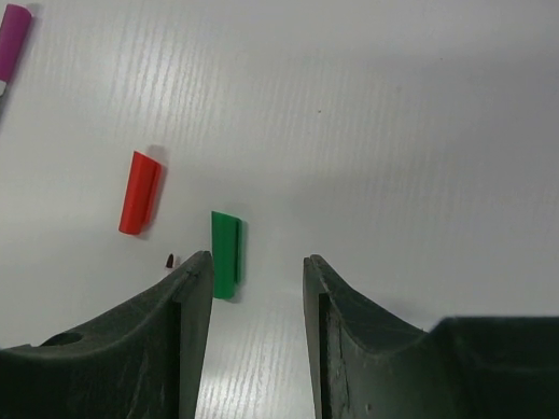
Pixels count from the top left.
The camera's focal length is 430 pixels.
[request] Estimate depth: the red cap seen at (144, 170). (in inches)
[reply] 8 inches
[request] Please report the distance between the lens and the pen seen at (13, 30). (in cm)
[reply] 23 centimetres
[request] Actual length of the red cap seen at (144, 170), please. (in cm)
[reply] 4 centimetres
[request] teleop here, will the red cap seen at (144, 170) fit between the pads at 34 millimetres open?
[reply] Yep
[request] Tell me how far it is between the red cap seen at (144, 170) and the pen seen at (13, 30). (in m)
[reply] 0.11 metres
